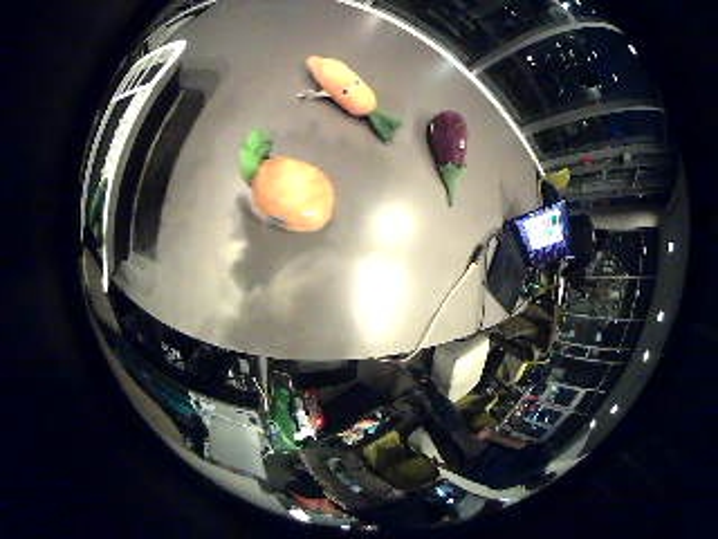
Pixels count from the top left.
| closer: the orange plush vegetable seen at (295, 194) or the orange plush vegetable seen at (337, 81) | The orange plush vegetable seen at (295, 194). |
